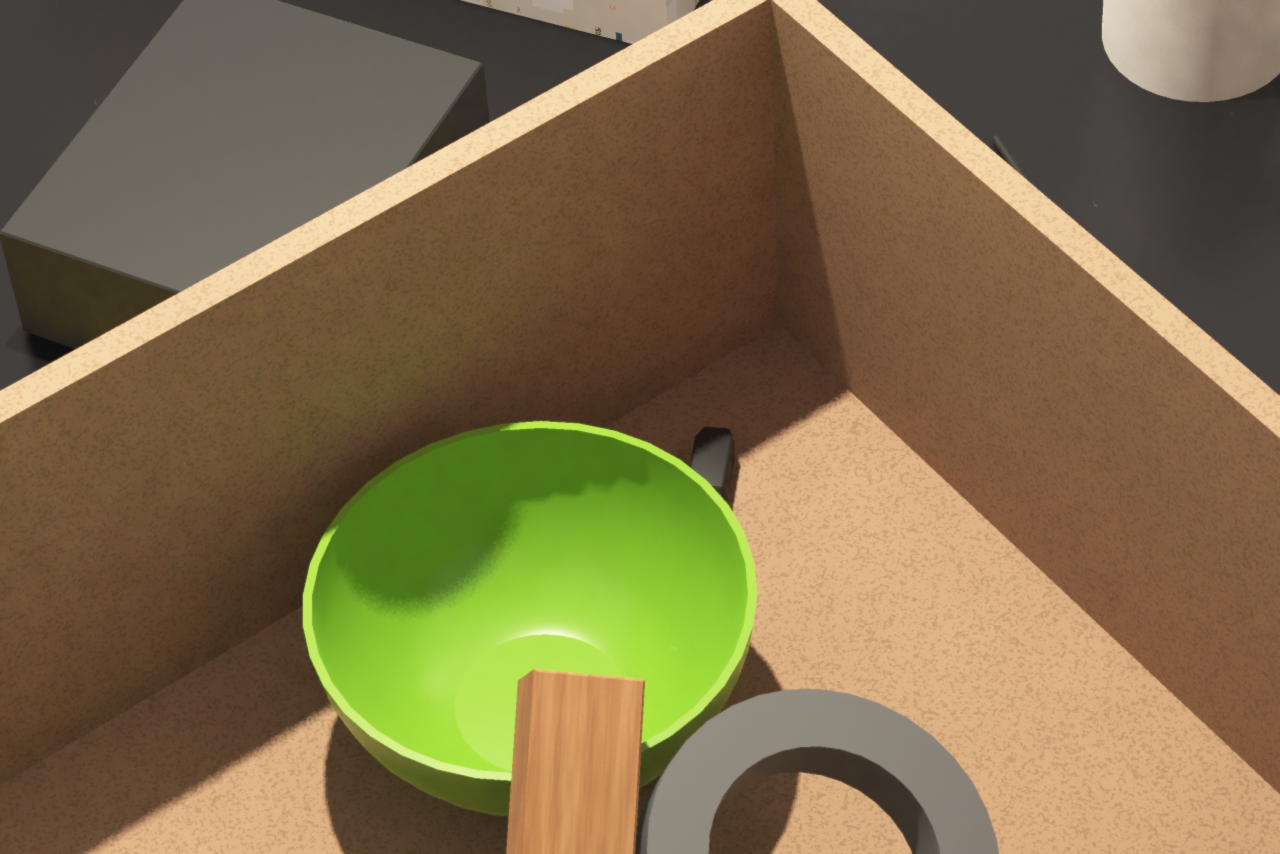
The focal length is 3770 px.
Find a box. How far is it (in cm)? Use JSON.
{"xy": [224, 155], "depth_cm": 141.5}
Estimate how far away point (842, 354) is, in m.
1.385
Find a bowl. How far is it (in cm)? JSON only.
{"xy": [522, 593], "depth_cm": 132.8}
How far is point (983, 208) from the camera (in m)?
1.239
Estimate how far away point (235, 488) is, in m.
1.275
